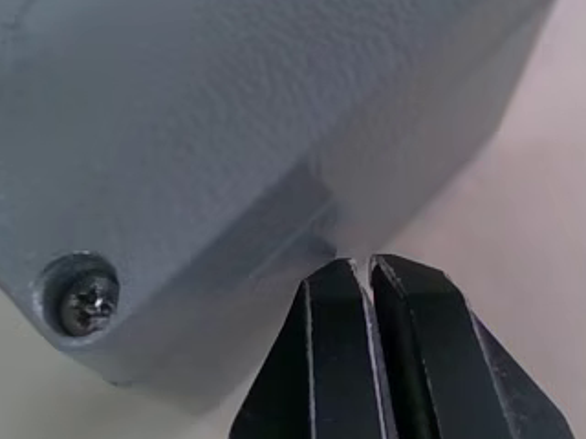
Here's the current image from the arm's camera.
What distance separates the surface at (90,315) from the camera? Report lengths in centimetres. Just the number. 6.5
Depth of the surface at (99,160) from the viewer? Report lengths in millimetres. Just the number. 67
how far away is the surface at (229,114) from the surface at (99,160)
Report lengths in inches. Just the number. 0.5
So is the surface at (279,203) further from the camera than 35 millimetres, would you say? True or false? true
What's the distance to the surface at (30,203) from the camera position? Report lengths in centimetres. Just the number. 6.7
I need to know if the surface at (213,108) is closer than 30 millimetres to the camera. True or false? false
